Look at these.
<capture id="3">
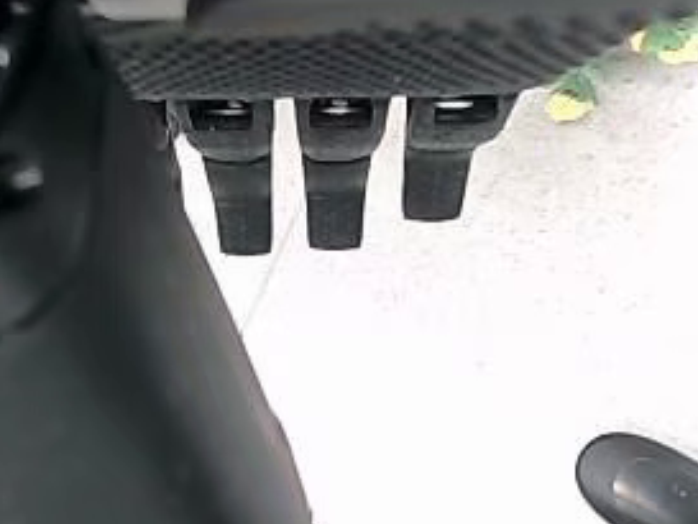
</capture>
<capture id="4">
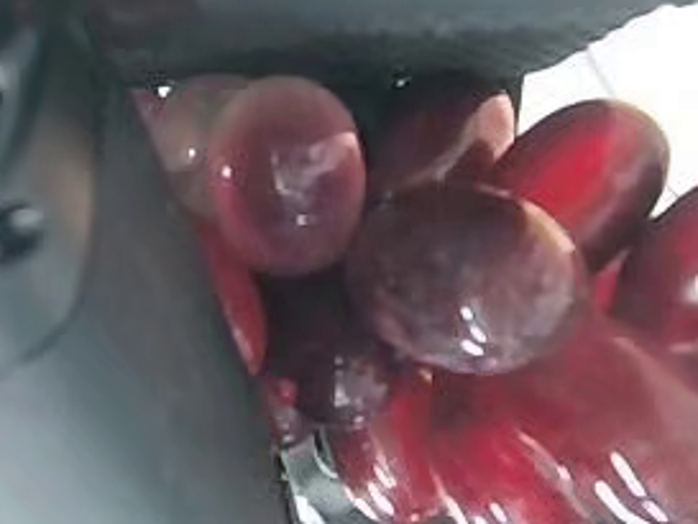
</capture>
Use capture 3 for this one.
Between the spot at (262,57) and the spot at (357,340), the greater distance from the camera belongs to the spot at (357,340).
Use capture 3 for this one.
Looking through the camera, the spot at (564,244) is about 24 inches away.
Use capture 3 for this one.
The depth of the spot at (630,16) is 3 inches.
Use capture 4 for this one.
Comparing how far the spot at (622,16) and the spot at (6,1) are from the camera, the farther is the spot at (622,16).
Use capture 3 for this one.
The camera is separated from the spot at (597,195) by 24 inches.
